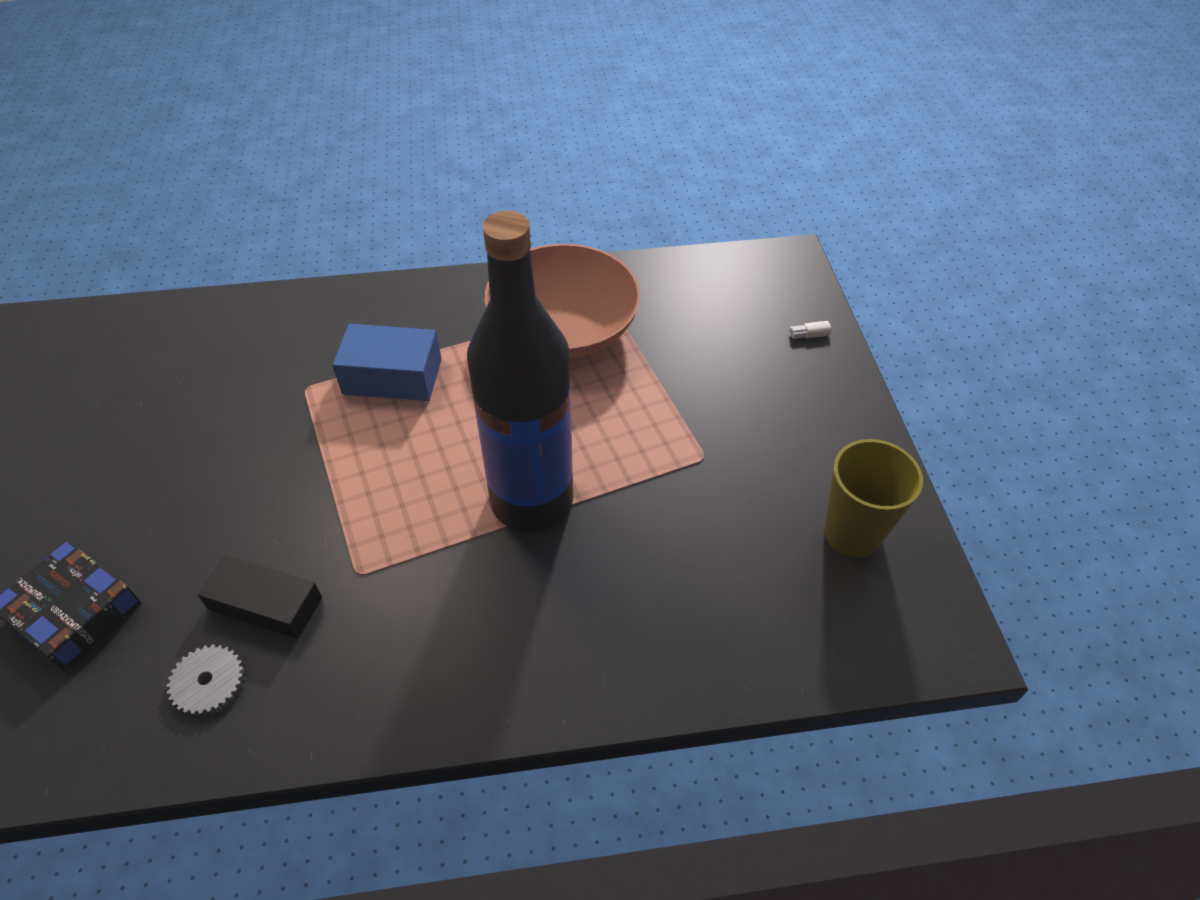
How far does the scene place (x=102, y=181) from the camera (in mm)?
2109

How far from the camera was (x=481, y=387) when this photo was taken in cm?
64.0

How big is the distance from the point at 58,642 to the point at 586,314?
0.56 metres

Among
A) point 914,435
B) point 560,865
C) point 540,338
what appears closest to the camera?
point 560,865

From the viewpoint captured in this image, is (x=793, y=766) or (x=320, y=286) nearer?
(x=320, y=286)

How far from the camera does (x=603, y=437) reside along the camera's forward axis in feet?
2.76

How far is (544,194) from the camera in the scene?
208.9cm

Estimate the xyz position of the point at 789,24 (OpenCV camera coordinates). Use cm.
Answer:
(56.7, -127.4, 262.0)

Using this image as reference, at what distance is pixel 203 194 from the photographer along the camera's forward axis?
208.0cm

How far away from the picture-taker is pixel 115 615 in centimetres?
70.9

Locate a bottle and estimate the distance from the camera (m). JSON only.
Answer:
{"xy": [521, 387], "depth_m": 0.626}

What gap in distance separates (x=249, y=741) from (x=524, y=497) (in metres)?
0.28

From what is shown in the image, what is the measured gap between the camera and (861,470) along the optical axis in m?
0.75

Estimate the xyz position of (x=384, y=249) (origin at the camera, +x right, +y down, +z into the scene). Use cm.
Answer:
(-48.2, -44.9, 195.9)

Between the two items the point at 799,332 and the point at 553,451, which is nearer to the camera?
the point at 553,451

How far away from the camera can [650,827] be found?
1.20m

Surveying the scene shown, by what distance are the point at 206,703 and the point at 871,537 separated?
0.54m

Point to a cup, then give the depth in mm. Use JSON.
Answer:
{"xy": [871, 483], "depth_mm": 758}

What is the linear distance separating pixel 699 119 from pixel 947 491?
1.25 m
